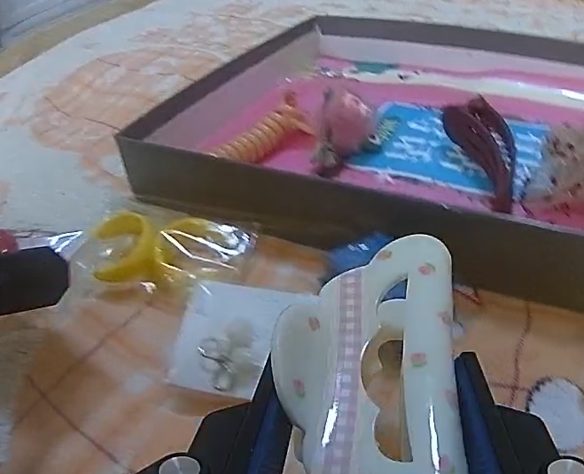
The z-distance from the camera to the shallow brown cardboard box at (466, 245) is 0.200 m.
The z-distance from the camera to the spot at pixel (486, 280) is 0.206 m.
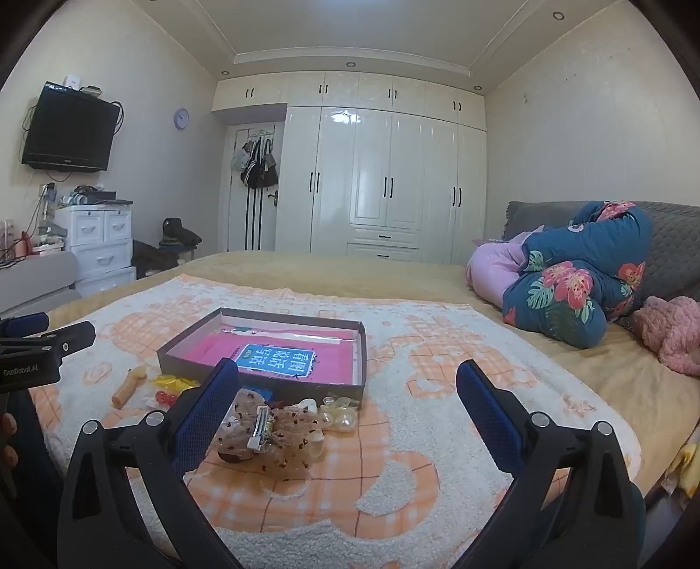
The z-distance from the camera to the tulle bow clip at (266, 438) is 0.192 m.
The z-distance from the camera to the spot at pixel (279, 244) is 2.896 m.
